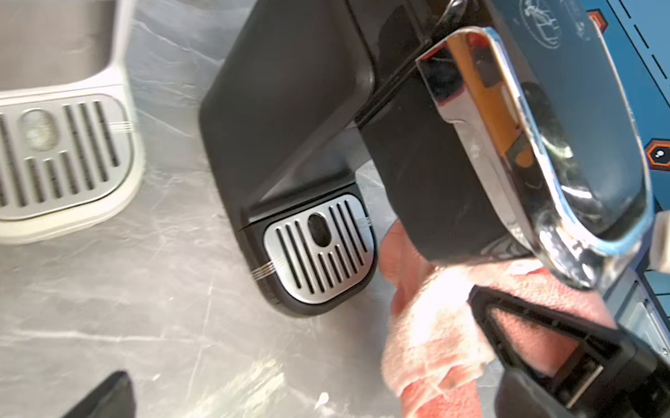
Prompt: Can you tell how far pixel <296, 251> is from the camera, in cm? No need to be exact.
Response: The camera is 31 cm from pixel <296, 251>.

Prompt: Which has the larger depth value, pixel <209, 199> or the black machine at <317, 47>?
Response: Looks like pixel <209, 199>.

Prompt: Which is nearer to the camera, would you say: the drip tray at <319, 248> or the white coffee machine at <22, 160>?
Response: The closer one is the white coffee machine.

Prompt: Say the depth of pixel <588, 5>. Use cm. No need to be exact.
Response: Pixel <588, 5> sits about 54 cm away.

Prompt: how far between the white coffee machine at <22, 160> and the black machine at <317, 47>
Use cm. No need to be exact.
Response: Looks like 19 cm.

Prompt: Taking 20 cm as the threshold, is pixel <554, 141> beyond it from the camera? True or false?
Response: False.

